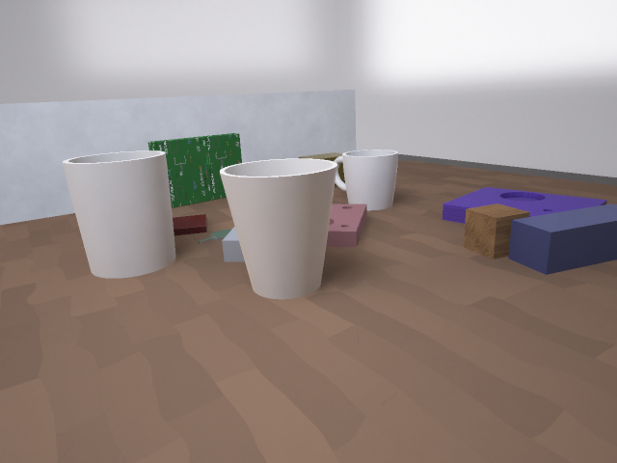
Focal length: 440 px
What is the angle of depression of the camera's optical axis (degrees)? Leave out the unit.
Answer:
17
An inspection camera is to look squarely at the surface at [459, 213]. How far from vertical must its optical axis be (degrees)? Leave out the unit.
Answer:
90
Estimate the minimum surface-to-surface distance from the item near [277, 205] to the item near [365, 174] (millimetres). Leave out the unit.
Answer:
193
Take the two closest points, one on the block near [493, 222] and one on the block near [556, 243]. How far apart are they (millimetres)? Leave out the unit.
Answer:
4
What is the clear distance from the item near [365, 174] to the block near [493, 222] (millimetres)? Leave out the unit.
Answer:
159
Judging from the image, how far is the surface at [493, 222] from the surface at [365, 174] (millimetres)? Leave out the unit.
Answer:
202
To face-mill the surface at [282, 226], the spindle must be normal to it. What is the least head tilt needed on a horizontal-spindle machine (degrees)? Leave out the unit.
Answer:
10
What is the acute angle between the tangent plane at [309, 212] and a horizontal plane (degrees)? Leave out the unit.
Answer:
80
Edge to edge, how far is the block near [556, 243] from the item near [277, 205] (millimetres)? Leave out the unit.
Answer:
160
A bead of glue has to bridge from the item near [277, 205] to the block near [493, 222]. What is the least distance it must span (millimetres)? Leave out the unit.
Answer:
143
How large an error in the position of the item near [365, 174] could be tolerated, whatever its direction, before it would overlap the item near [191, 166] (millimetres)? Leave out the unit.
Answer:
151
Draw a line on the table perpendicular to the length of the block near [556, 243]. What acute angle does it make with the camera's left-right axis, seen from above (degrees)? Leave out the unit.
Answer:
72
